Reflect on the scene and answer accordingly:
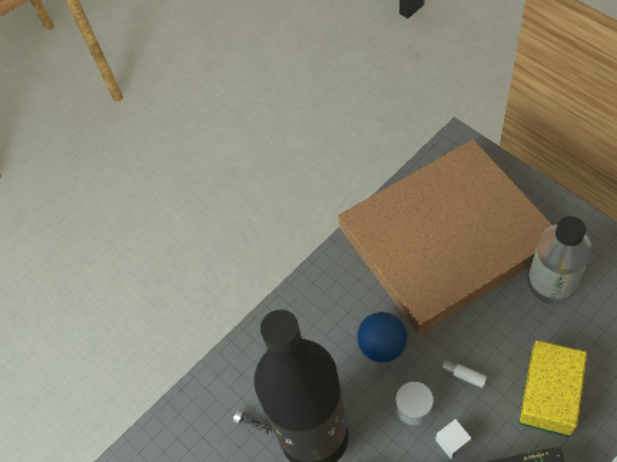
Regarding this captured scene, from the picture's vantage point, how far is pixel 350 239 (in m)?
0.99

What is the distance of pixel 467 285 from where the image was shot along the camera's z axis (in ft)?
3.00

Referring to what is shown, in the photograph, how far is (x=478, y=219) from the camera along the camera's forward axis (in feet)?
3.14

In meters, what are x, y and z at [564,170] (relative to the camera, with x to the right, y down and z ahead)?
(0.414, -0.097, 1.254)

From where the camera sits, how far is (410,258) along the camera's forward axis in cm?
94.0

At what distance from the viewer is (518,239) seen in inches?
36.93

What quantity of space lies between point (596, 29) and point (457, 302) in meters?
0.41

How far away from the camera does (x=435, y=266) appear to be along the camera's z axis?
931 millimetres

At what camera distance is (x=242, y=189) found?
198.6cm

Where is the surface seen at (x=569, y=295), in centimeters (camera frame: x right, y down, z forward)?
(30.5, 7.5, 91.3)

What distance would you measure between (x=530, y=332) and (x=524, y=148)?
46.9 cm

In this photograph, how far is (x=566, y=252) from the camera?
0.84 meters

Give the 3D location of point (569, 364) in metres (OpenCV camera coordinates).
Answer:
(0.282, 0.144, 0.846)

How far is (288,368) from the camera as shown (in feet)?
2.14
